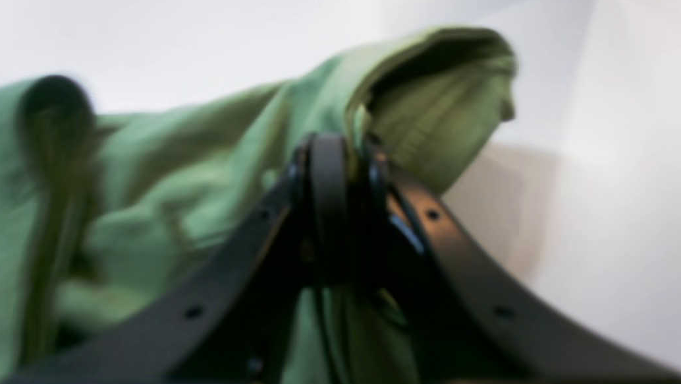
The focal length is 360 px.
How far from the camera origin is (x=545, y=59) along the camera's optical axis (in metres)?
0.24

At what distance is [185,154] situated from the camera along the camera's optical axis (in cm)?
17.8

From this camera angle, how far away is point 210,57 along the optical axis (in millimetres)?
235

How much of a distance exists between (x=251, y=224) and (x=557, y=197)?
7.37 inches

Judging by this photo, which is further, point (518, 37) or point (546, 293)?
point (518, 37)

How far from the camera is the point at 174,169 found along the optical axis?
178 millimetres

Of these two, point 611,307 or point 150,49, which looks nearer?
point 611,307

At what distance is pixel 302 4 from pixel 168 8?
0.09 meters

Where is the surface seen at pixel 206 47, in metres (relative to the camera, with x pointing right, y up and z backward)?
(-0.088, 0.095, -0.239)

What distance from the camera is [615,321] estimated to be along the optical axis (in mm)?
176

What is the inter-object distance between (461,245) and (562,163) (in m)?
0.18

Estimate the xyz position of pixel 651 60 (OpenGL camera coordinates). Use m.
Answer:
(0.221, 0.093, -0.246)

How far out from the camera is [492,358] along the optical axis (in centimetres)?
5.1

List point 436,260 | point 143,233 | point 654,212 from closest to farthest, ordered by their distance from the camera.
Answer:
point 436,260 < point 143,233 < point 654,212

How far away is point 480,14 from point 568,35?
0.06 m

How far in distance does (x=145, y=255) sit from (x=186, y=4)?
0.19m

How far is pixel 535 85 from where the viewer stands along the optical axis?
234 millimetres

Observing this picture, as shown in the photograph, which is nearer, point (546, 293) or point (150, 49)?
point (546, 293)

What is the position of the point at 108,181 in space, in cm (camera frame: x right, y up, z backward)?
(-11.0, 0.5, -17.4)

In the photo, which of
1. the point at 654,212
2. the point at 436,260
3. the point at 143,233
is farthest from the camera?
the point at 654,212

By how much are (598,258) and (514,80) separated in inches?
4.74

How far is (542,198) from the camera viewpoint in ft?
0.66

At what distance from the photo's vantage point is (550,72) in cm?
23.8
